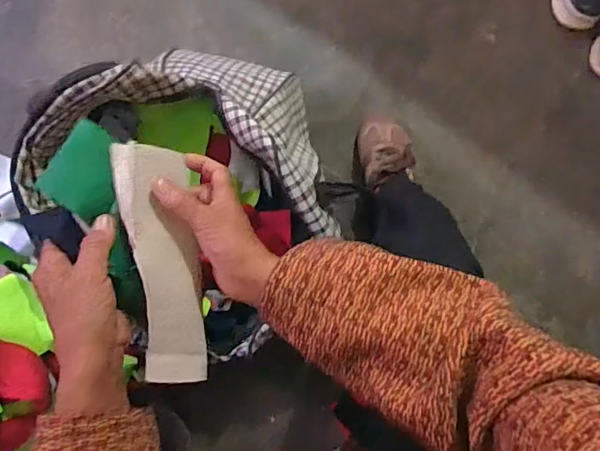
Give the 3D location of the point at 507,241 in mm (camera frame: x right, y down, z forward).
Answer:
(381, 29, 898)

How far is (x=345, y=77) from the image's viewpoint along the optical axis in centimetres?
85.2

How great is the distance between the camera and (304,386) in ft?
2.891

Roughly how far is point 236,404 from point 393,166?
0.492 m

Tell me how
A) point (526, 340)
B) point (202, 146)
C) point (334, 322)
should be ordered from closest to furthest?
point (526, 340), point (334, 322), point (202, 146)

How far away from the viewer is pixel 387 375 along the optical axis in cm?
39.2

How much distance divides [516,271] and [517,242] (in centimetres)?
5.3

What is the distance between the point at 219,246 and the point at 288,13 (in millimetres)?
598

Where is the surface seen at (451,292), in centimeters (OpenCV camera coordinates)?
(12.7, 5.6, 40.9)

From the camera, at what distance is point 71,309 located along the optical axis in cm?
36.5

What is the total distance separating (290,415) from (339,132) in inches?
19.80

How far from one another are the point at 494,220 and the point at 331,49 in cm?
42.4

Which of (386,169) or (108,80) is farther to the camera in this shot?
(386,169)

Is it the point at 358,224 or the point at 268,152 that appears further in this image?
the point at 358,224

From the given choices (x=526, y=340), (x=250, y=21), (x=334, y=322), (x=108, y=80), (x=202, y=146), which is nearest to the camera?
(x=526, y=340)

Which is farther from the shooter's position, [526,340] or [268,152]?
[268,152]

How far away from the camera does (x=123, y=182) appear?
398mm

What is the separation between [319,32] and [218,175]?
0.480 metres

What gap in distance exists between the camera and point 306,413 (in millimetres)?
872

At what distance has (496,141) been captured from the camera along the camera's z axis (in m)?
0.888

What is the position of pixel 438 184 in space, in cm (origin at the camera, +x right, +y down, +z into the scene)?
(25.2, -7.4, 88.2)

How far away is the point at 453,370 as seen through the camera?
354mm

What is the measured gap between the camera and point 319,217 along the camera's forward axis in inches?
25.16
